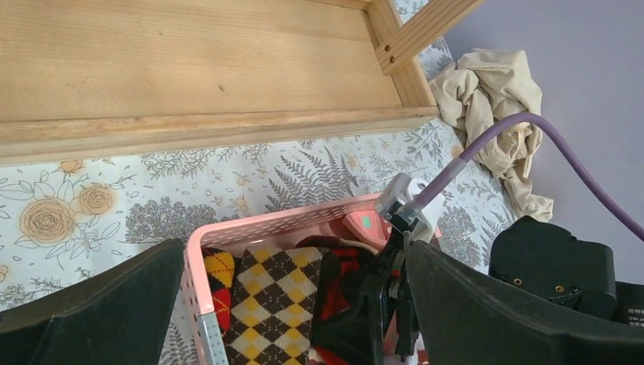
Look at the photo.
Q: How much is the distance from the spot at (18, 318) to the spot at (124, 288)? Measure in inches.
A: 1.0 in
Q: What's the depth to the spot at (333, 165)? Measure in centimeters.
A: 52.4 cm
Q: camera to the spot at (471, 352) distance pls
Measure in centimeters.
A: 9.5 cm
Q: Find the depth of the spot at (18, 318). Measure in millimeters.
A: 70 mm
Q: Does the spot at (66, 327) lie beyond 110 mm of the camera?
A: No
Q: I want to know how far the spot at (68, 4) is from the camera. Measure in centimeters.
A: 38.3 cm
